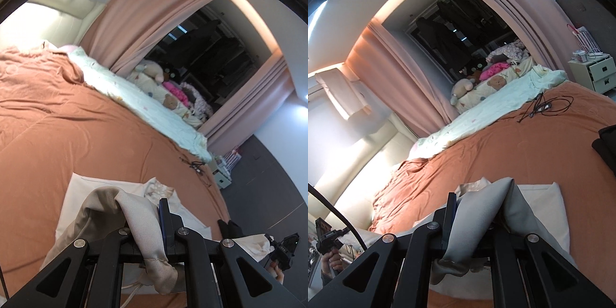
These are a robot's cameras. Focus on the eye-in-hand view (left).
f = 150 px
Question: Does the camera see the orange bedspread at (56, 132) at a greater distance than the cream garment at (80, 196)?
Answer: yep

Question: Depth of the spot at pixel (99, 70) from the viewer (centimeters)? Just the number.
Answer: 93.6

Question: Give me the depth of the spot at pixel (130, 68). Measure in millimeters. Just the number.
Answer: 1176

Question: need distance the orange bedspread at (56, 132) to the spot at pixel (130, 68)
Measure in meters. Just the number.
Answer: 1.085

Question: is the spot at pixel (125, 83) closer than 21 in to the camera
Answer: nope

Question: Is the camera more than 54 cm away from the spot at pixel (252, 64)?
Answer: yep

